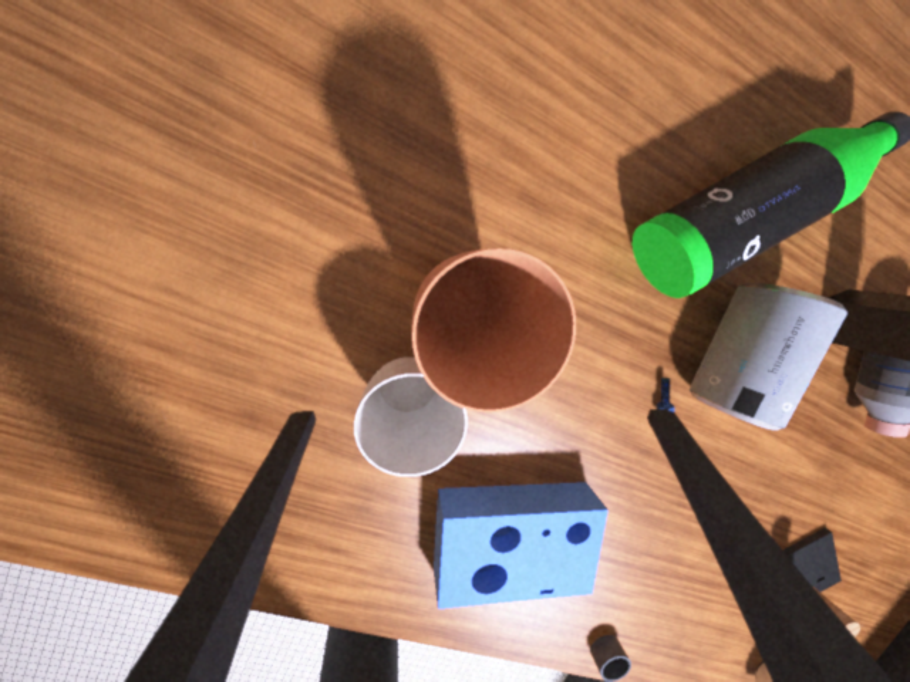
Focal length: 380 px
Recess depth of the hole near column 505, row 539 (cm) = 2
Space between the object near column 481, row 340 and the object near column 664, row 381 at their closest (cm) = 18
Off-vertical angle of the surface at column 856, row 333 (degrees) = 0
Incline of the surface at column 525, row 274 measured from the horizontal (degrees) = 85
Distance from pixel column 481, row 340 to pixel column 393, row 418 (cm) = 10
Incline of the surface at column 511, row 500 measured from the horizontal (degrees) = 90
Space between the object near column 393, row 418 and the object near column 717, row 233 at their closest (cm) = 19
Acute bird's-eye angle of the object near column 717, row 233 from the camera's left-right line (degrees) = 28
